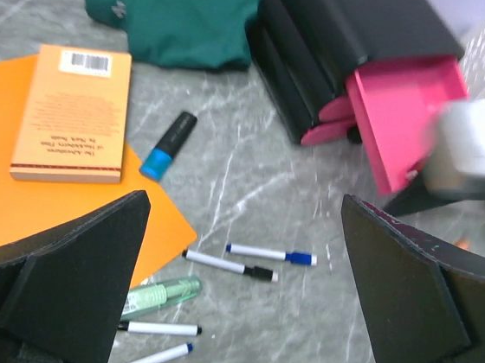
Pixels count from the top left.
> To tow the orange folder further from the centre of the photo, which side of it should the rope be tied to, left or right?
left
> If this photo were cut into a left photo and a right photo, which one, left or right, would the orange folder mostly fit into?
left
